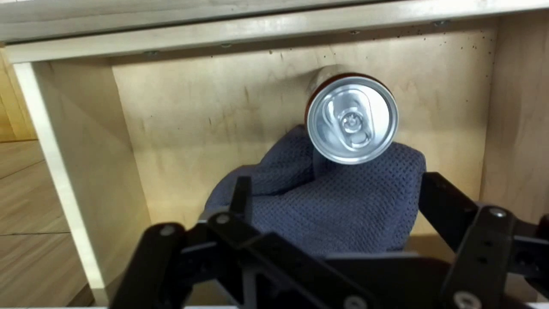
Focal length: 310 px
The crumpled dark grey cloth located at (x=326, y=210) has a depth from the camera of 0.272m.
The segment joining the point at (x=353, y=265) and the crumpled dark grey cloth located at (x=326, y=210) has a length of 0.180m.
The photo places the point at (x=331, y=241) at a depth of 0.285m.
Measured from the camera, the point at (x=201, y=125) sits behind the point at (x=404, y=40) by 0.044m.
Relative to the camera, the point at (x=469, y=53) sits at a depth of 0.266m.
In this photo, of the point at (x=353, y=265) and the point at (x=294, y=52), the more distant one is the point at (x=294, y=52).
